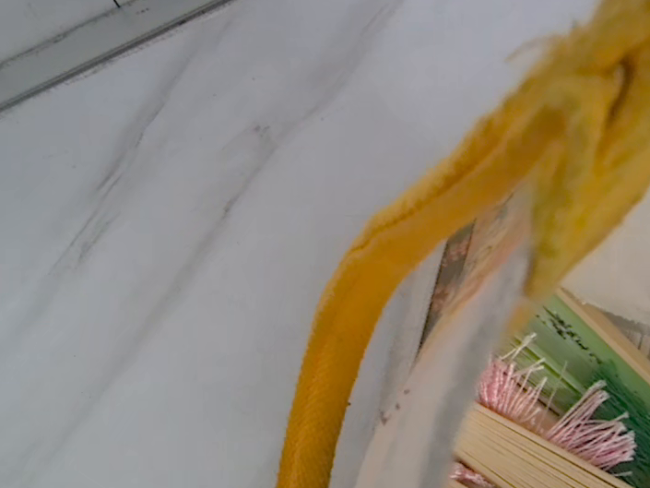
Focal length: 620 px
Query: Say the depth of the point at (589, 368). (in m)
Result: 0.251 m
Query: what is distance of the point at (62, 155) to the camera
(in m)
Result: 0.338 m
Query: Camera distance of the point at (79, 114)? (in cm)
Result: 34.3 cm
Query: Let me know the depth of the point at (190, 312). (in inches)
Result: 12.1 in
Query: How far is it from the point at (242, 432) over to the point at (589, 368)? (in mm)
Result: 160 mm
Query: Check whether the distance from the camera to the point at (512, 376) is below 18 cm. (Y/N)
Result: N
